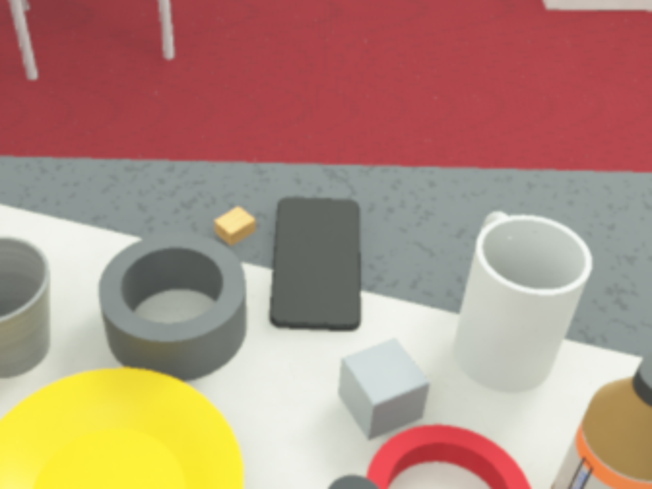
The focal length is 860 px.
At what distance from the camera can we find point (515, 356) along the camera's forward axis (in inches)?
23.87

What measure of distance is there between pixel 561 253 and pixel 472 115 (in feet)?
5.475

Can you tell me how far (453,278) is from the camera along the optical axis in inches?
28.14

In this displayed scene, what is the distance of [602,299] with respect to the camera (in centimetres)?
70.6

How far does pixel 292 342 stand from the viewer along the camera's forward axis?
2.158 feet

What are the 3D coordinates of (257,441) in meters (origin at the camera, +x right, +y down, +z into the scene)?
(-0.047, 0.136, 0.593)

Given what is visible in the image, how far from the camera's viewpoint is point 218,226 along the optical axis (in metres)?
0.729

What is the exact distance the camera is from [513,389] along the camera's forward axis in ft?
2.074

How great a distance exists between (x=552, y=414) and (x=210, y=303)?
0.870ft

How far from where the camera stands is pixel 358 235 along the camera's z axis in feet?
2.406

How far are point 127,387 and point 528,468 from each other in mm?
279

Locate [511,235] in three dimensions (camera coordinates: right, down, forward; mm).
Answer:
(128, -6, 622)

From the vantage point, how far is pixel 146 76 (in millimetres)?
2316

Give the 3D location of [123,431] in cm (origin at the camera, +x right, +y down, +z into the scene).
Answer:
(-14.0, 13.0, 58.7)

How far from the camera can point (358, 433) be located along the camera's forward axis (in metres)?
0.603
